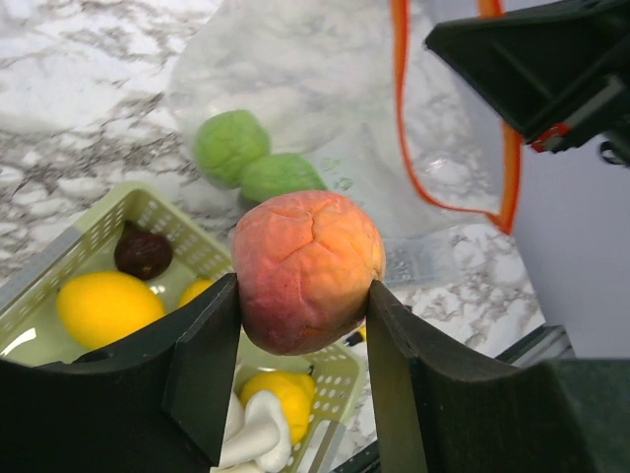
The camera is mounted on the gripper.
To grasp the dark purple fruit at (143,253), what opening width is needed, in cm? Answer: 4.8
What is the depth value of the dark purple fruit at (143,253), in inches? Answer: 13.5
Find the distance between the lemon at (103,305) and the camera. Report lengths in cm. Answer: 30.4
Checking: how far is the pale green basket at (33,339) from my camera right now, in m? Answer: 0.321
